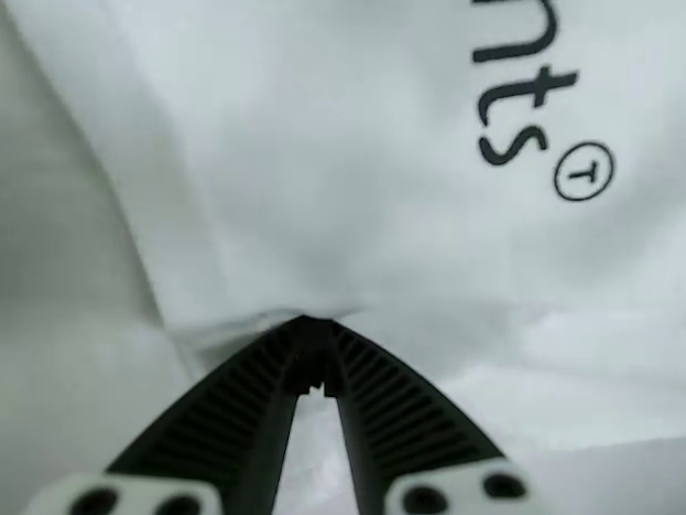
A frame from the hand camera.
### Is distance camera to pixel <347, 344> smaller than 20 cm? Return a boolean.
true

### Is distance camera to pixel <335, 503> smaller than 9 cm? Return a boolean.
false

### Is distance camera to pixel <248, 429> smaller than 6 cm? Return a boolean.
false

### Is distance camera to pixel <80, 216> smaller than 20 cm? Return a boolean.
true

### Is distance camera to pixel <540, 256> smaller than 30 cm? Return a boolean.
true

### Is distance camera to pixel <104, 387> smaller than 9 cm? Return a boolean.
false

